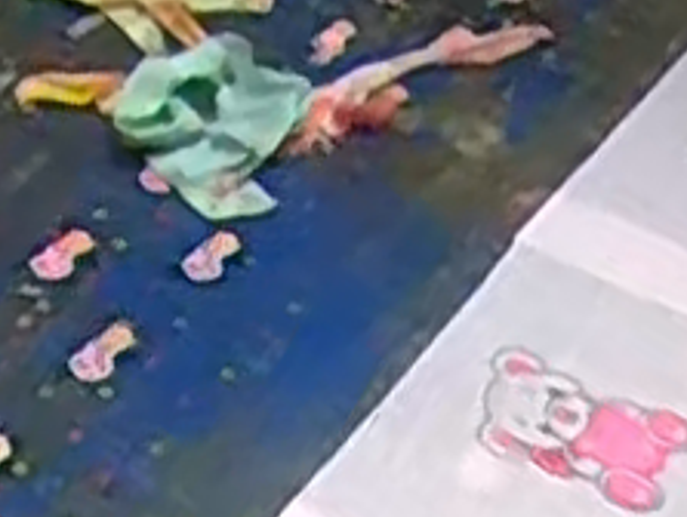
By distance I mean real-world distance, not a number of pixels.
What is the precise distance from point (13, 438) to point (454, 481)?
0.556 ft

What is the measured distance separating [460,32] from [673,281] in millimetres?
214

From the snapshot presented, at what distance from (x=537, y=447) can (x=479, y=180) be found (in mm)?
178

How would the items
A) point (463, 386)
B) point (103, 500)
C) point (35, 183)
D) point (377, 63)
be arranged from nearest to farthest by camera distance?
point (103, 500)
point (463, 386)
point (35, 183)
point (377, 63)

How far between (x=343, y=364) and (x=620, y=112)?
0.868ft

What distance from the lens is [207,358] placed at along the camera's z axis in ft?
2.404

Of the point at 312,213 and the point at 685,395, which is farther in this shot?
the point at 312,213

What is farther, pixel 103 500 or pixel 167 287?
pixel 167 287

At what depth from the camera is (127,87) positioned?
834mm

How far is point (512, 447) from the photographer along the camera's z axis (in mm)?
717

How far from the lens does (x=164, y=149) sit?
828 mm

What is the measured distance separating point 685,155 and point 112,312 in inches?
12.37

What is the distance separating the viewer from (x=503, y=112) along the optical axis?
90.8cm

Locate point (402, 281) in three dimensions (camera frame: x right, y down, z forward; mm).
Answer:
(26, 10, 789)

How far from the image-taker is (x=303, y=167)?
837mm

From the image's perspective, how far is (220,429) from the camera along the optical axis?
0.697 m

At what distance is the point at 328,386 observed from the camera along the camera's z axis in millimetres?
734

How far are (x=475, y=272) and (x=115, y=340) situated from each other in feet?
0.551

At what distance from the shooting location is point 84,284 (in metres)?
0.768

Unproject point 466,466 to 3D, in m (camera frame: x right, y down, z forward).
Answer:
(0.049, 0.081, 0.700)

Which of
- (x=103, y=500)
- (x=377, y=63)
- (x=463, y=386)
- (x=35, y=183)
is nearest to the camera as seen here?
(x=103, y=500)

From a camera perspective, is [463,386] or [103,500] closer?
[103,500]

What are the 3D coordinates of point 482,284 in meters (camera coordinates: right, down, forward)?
(0.062, 0.012, 0.794)
